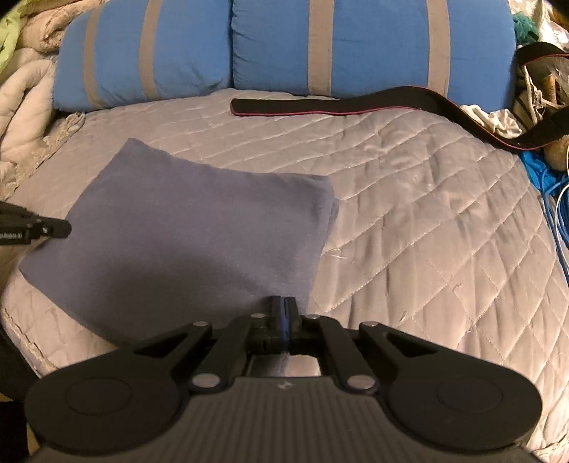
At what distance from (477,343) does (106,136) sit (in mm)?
682

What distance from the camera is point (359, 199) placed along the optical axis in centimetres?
26.1

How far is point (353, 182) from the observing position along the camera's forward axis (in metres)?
0.28

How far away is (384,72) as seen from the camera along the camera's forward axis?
1.225ft

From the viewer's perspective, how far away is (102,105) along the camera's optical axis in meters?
0.54

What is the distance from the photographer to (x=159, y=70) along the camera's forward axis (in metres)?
0.46

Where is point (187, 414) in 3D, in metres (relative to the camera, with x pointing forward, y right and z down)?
(0.044, -0.020, 0.036)

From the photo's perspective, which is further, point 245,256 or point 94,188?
point 94,188

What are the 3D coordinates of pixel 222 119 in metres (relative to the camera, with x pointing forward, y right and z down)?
(0.413, -0.103, -0.209)

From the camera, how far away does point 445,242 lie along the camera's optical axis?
0.682 ft

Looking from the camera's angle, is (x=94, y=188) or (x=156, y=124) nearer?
(x=94, y=188)

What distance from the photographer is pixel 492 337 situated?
0.499 ft

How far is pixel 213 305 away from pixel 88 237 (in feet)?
0.48

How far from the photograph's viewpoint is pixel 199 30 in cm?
40.8

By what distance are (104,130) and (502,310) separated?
74.7cm

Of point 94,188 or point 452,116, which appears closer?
point 94,188

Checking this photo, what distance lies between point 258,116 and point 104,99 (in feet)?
1.60

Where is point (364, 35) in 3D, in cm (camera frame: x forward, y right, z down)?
(34.4, 14.4, -36.1)

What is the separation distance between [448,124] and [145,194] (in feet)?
1.46

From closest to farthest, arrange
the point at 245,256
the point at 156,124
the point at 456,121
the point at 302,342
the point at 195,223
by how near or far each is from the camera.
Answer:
the point at 302,342
the point at 245,256
the point at 195,223
the point at 456,121
the point at 156,124

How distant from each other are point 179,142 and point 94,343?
312 mm

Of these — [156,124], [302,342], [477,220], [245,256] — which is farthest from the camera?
[156,124]

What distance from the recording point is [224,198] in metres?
0.20
